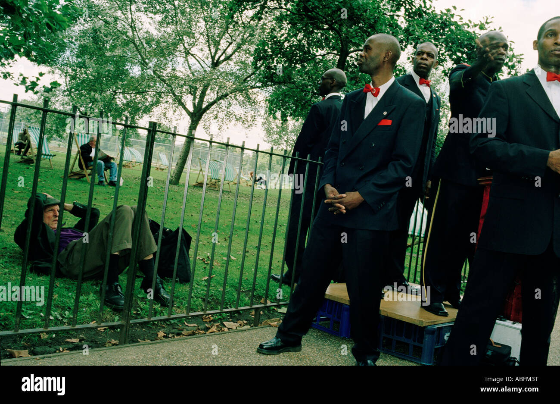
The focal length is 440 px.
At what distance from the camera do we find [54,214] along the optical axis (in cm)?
472

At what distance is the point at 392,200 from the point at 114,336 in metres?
2.35

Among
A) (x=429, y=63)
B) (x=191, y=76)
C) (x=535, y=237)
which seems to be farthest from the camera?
(x=191, y=76)

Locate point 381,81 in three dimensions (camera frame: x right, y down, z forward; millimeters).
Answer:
(781, -932, 3363)

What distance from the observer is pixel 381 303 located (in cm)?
396

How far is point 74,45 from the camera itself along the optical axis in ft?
74.4

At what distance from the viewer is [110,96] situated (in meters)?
22.7

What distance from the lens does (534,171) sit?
93.1 inches

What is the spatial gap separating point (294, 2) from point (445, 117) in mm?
14190

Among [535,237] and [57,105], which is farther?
[57,105]

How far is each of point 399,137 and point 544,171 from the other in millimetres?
1007

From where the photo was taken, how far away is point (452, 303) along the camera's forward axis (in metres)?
4.32

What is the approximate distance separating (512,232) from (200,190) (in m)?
15.5

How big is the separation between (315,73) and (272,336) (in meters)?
12.1

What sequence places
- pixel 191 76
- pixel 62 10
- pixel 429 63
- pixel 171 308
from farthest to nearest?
pixel 191 76 > pixel 62 10 > pixel 429 63 > pixel 171 308

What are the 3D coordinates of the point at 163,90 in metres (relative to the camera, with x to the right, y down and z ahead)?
(-6.03, -5.79, 22.59)

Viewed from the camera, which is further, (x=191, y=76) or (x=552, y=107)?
(x=191, y=76)

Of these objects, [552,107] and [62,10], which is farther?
[62,10]

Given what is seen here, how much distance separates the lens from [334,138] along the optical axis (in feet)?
11.6

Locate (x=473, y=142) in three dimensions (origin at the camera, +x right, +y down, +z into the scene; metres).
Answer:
(1.19, -0.37, 2.68)

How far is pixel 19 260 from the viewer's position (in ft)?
14.7

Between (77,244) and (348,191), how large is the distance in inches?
107
